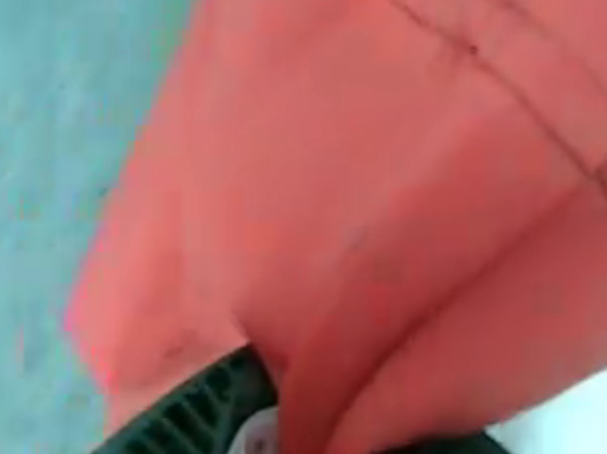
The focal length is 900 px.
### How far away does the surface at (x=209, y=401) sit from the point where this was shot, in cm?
11.6 cm

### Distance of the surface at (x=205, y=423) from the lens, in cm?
11.3 cm

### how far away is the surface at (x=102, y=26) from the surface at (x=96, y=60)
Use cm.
0.9 cm

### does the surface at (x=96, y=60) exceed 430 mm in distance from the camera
No

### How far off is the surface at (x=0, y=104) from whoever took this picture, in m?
0.262 m

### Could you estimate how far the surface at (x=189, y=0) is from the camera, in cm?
24.1 cm

